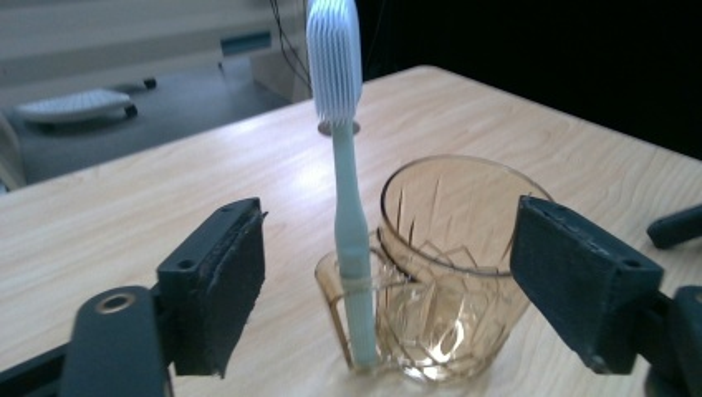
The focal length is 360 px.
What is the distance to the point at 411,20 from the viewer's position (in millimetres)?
1458

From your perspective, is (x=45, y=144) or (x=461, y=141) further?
(x=45, y=144)

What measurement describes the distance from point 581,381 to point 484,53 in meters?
1.307

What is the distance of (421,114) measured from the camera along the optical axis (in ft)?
1.470

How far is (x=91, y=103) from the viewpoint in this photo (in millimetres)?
1717

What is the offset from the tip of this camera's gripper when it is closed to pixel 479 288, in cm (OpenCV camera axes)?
(3.7, 2.6, 1.8)

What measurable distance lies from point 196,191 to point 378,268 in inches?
9.37

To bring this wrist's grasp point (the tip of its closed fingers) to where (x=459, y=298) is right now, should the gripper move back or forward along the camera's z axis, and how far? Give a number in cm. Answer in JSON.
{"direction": "forward", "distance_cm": 2.5}

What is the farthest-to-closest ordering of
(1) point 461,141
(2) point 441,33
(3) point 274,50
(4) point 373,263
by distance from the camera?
(3) point 274,50 → (2) point 441,33 → (1) point 461,141 → (4) point 373,263

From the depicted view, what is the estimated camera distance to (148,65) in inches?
52.00

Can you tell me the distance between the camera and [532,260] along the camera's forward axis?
0.091 metres

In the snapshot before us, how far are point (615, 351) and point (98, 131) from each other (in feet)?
6.975

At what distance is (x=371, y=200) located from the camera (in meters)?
0.316

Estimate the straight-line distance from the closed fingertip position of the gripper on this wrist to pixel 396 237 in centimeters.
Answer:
2.9

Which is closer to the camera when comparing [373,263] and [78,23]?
[373,263]

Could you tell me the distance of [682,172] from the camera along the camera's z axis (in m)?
0.351

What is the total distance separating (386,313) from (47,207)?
31.3cm

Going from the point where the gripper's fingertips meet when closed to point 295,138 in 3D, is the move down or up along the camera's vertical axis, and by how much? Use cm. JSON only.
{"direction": "up", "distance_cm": 7.5}

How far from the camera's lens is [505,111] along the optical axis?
1.498ft

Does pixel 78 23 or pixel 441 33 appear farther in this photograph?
pixel 441 33

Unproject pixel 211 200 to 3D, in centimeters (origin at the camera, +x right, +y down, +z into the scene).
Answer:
(-12.3, 0.2, 31.5)

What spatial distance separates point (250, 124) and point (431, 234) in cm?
29.3

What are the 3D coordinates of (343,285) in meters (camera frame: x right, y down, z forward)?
(-0.003, 0.034, 0.141)

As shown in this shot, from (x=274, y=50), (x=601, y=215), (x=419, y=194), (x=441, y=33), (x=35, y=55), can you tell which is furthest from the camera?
(x=274, y=50)

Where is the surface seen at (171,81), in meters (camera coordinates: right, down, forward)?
(-1.115, -0.726, 2.216)

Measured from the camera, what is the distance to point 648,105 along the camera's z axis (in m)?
0.941

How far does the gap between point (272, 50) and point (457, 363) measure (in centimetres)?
164.0
